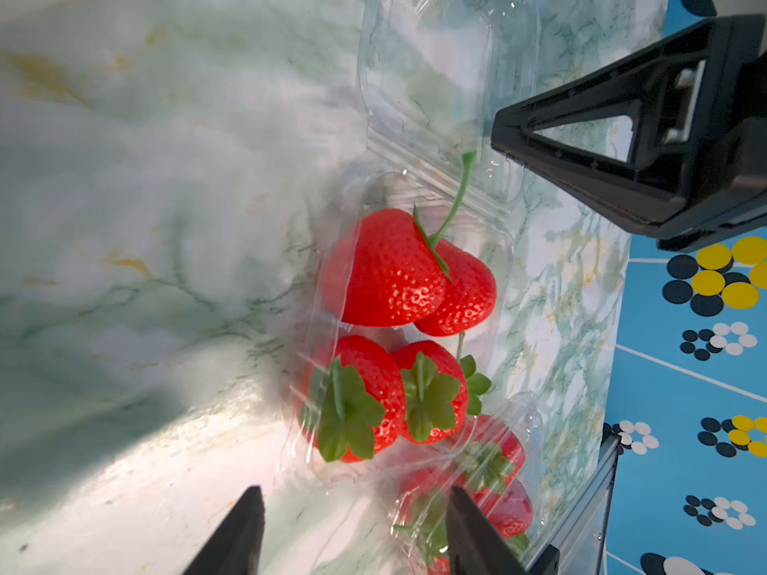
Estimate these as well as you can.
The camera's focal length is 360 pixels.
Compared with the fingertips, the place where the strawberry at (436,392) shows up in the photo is higher.
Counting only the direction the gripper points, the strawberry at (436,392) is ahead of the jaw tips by 2 inches.
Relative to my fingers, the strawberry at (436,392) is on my right.
